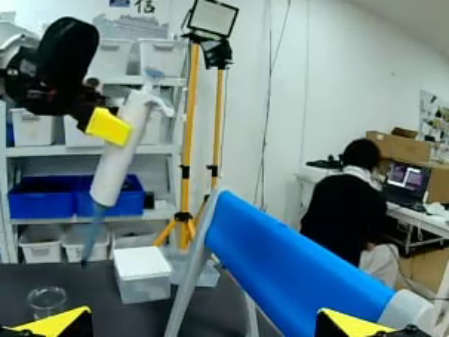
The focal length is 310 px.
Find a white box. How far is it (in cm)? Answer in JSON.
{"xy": [142, 270], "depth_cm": 59.0}
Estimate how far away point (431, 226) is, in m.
1.331
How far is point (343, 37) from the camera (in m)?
2.689
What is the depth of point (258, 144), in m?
2.660
